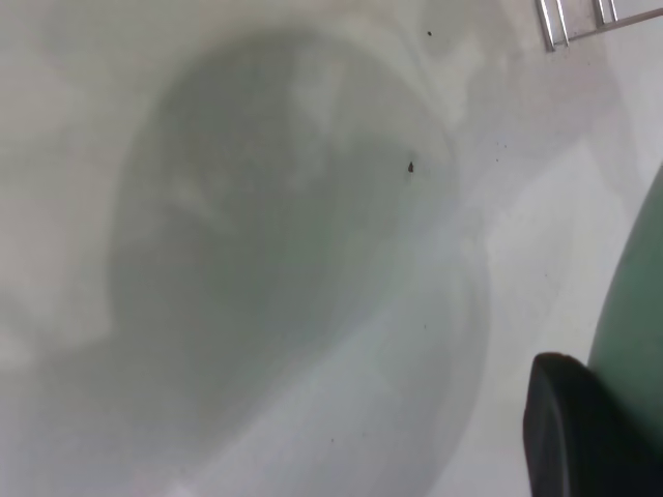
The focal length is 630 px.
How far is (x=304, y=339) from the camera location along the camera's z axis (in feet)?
0.741

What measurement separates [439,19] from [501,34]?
5.7cm

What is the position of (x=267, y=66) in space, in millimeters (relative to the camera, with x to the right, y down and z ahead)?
(-24, -65, 219)

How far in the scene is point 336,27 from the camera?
0.244 metres

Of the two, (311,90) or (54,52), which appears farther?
(311,90)

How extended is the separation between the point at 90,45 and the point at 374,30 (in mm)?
124

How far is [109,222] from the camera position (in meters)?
0.175

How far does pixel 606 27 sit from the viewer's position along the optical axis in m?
0.423

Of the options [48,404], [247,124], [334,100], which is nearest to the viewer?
[48,404]

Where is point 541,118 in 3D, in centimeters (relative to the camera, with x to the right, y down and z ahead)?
(11.5, -7.8, 36.3)

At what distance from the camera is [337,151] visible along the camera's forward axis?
0.792ft

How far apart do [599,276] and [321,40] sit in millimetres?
268

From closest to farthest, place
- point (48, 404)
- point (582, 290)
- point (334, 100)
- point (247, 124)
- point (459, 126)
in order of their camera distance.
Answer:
point (48, 404) → point (247, 124) → point (334, 100) → point (459, 126) → point (582, 290)

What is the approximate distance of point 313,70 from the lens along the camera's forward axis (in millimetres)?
234

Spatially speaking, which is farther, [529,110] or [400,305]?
[529,110]

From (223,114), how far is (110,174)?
1.75 inches

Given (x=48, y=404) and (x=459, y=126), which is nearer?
(x=48, y=404)

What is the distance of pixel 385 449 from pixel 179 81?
6.32 inches

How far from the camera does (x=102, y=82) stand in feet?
0.576

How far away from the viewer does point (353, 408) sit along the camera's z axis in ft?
0.799

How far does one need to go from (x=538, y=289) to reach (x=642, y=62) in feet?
0.815

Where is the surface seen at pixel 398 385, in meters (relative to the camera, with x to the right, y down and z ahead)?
(0.025, 0.054, 0.263)

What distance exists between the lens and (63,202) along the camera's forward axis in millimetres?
167
